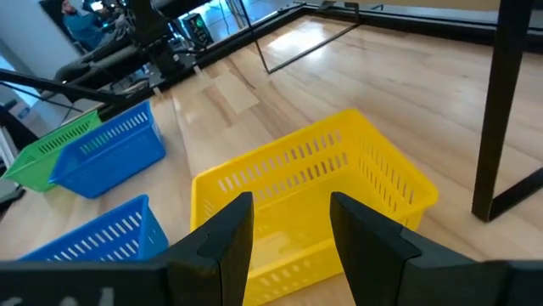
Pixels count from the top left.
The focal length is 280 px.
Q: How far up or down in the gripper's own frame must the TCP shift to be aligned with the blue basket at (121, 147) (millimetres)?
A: 66 down
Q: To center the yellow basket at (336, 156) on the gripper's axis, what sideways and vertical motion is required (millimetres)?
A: 49 right / 35 down
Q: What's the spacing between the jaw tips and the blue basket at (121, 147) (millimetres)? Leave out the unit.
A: 340
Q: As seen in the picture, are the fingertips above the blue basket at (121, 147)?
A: no
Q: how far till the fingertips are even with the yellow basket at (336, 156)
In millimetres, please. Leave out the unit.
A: 140
